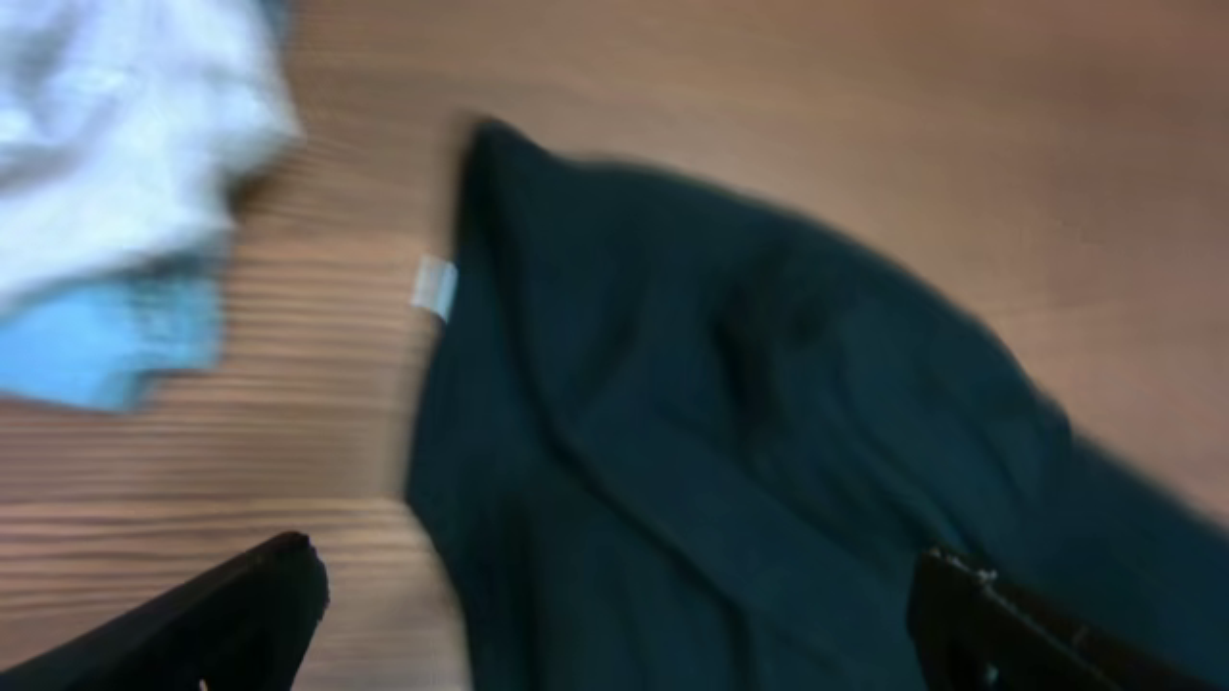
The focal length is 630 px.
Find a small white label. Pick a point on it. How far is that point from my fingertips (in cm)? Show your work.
Where the fingertips would meet: at (609, 567), depth ~ 9.5 cm
Small white label: at (436, 271), depth ~ 29.6 cm
Forward = object depth - fingertip depth = 29.6 - 9.5 = 20.1 cm
Right of the fingertips ~ -8.4 cm
Down from the fingertips ~ -6.9 cm
Straight-line distance = sqrt(forward**2 + right**2 + down**2) = sqrt(20.1**2 + (-8.4)**2 + (-6.9)**2) = 22.9 cm
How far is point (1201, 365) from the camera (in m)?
0.406
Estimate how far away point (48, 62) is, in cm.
18.7
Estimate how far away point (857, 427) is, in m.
0.335
